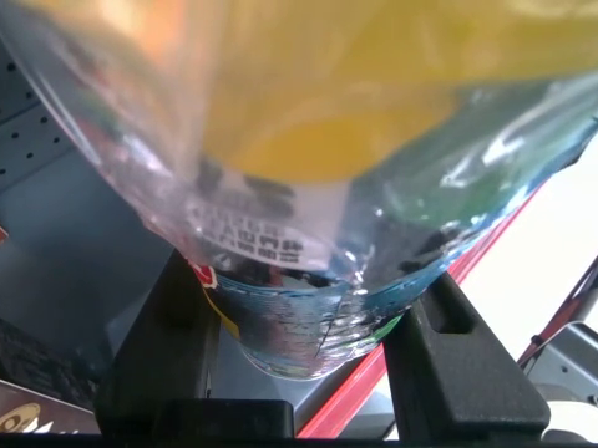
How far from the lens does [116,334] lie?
26.3cm

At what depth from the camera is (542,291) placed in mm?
458

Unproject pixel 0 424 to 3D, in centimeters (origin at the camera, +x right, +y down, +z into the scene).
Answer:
(-9.4, 6.3, 11.8)

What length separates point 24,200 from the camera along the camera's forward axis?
29.2 cm

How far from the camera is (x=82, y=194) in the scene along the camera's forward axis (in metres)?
0.305

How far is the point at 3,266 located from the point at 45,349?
138 mm

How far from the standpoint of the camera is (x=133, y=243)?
0.294 meters

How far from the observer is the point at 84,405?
164mm

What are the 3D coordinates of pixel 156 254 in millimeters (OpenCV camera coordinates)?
(-107, 23, 296)

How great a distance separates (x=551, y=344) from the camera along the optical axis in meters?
0.408

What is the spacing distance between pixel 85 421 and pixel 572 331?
418 mm

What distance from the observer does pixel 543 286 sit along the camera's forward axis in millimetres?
460

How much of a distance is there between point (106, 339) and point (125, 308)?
0.024m

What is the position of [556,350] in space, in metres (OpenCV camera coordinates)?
(0.241, 0.120, 0.404)

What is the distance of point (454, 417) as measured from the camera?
2.61 inches
